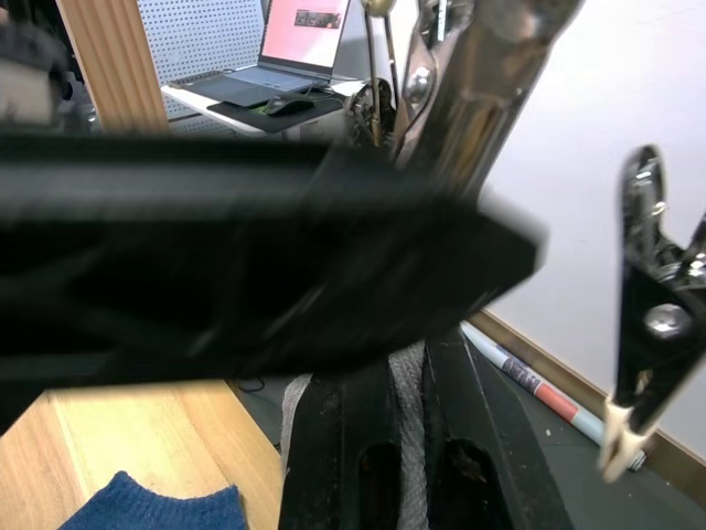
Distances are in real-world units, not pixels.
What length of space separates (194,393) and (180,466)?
5.8cm

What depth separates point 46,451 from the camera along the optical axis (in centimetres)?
28.3

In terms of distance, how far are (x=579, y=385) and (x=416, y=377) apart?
1.084 meters

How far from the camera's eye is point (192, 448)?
274 mm

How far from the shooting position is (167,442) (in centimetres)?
28.0

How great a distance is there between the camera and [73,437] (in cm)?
28.9

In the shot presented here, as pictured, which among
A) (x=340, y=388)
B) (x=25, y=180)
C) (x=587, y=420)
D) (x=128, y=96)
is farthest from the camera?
(x=587, y=420)

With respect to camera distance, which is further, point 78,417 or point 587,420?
point 587,420

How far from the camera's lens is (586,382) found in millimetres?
971

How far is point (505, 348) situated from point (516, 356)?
0.035 m

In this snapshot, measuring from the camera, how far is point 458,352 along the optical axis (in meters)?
0.073

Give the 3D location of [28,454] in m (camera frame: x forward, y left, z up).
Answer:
(0.282, 0.214, -0.130)

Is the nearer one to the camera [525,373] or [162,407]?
[162,407]

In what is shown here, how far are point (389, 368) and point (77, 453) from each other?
300 millimetres

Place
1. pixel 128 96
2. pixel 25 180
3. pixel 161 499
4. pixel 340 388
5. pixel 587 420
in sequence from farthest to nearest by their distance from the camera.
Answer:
pixel 587 420 > pixel 128 96 > pixel 161 499 > pixel 340 388 > pixel 25 180

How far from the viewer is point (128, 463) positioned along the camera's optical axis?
10.58 inches

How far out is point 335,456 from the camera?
2.31 inches

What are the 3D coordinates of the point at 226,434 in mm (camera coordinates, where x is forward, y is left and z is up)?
(281, 82, -115)

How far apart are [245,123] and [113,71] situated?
62.0 cm

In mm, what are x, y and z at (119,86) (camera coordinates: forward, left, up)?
(337, 183, 135)

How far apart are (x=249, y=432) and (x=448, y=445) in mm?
251

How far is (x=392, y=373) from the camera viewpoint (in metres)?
0.071

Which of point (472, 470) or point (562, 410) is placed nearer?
point (472, 470)
